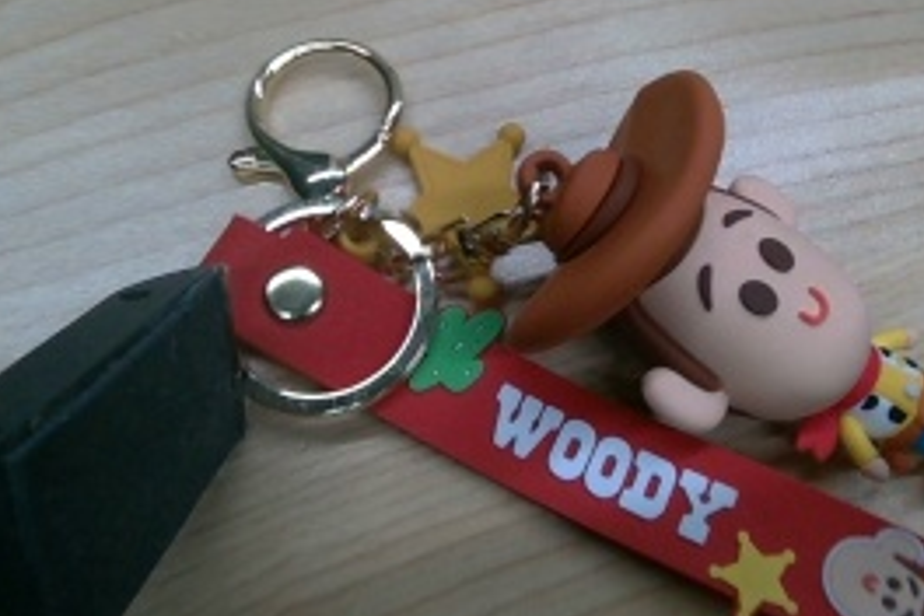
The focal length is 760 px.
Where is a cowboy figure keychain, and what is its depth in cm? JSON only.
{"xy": [887, 593], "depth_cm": 8.8}
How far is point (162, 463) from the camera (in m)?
0.071
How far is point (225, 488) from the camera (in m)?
0.095
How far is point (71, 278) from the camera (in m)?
0.103
